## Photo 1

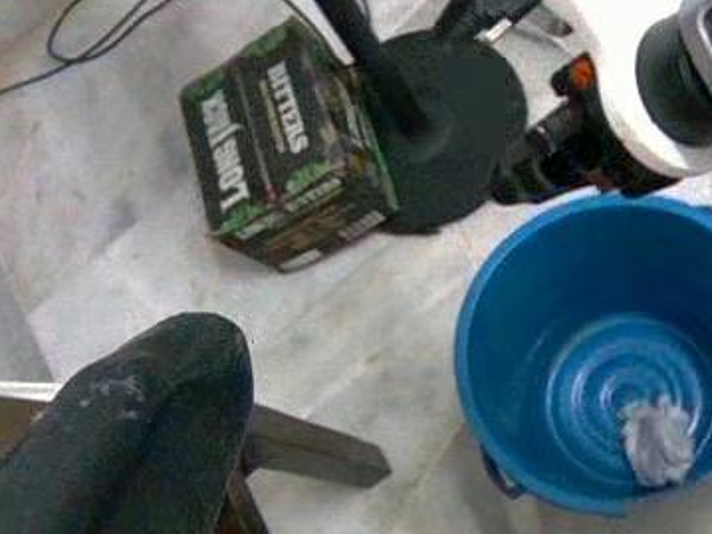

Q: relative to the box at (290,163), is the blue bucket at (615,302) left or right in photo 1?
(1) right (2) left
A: (1)
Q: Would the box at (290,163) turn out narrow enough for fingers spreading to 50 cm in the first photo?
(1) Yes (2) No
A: (1)
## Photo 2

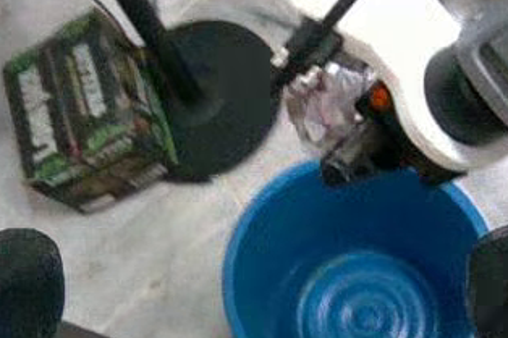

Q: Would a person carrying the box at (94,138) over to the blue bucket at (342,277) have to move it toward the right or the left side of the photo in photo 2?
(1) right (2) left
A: (1)
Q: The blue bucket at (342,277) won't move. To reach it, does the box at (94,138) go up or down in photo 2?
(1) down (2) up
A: (1)
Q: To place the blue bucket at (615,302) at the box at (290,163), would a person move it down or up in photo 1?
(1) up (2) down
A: (1)
